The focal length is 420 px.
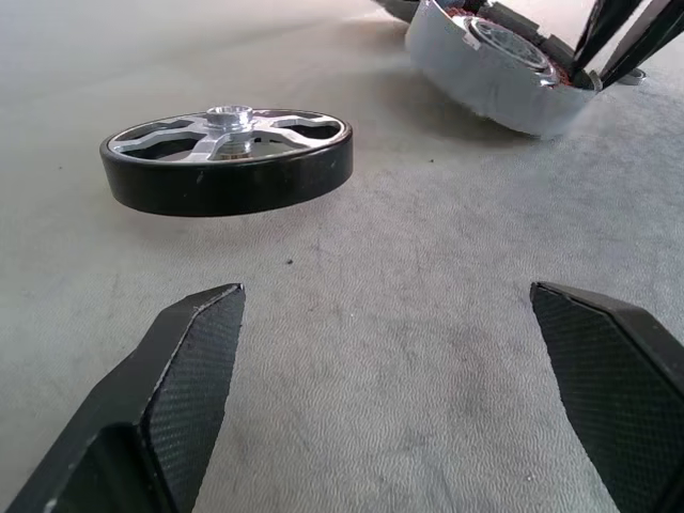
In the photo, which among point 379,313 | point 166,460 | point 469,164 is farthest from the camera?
point 469,164

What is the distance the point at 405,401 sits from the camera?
0.110 meters

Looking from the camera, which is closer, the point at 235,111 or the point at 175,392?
the point at 175,392

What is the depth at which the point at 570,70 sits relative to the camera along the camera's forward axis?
222 mm

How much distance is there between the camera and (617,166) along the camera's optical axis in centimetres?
19.3

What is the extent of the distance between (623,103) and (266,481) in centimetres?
26.9

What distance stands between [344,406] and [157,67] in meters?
0.230

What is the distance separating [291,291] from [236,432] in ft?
0.151

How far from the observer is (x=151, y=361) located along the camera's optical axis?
0.211 ft

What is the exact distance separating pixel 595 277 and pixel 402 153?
95 millimetres

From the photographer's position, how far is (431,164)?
187mm

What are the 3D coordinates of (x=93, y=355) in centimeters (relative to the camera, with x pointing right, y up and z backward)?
(-6.9, -2.7, -11.5)

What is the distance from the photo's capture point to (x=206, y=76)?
0.782 feet

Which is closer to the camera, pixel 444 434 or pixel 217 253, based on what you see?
pixel 444 434

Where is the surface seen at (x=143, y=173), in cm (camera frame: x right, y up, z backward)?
(-5.4, 2.3, -11.5)

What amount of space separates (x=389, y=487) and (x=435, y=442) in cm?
1.6

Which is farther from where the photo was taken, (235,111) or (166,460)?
(235,111)

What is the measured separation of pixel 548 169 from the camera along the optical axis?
7.43 inches

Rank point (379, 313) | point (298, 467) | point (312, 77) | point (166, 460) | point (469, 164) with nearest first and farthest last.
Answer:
point (166, 460), point (298, 467), point (379, 313), point (469, 164), point (312, 77)

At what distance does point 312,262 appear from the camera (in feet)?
0.468

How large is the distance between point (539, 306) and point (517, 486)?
4.2cm

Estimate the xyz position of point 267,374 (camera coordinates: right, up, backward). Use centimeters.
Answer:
(-2.0, -3.1, -11.3)

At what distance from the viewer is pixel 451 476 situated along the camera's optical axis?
0.320ft
